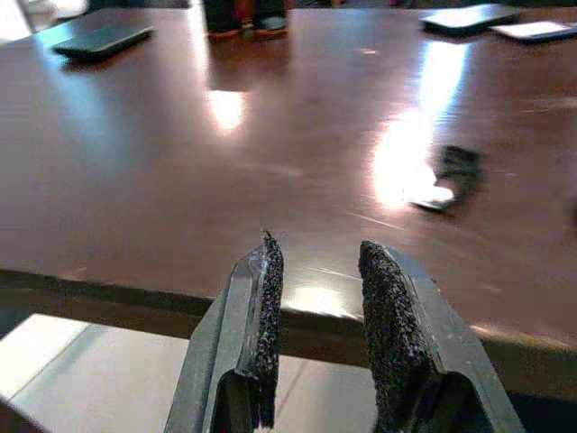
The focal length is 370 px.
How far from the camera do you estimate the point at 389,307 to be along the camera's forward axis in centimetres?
8.3

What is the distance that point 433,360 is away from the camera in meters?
0.068

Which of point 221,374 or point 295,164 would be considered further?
point 295,164

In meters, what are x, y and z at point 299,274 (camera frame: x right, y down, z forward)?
(0.005, 0.030, 0.177)

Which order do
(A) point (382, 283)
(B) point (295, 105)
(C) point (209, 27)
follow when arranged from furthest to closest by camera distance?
(C) point (209, 27) > (B) point (295, 105) > (A) point (382, 283)

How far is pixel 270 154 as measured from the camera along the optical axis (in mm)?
275

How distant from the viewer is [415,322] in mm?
75

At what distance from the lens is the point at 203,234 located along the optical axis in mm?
206

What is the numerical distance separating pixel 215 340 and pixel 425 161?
216 mm

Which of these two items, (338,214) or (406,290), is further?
(338,214)

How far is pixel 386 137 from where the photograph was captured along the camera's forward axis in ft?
0.925

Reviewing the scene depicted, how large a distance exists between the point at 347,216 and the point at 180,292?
0.100 meters

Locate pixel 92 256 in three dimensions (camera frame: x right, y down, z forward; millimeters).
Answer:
(-107, 24, 198)

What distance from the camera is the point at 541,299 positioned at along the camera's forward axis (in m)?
0.159

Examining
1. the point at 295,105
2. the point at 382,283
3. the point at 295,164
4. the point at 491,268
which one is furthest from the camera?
the point at 295,105

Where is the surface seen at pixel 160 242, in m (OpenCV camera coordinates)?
(-0.072, 0.017, 0.204)

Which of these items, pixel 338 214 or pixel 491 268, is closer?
pixel 491 268

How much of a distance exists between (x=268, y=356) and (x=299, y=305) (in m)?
0.091

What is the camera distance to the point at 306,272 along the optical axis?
0.177 meters

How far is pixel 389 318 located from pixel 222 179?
188mm

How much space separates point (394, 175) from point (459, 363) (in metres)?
0.184

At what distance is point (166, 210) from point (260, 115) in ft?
0.477

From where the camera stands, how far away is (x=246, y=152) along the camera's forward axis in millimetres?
280
